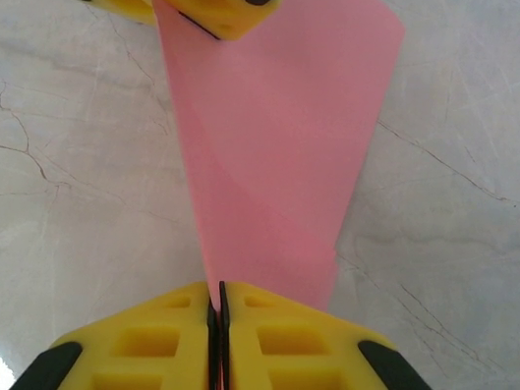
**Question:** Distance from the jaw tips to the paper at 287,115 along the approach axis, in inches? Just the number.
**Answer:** 2.4

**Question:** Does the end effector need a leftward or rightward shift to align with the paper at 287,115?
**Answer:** right

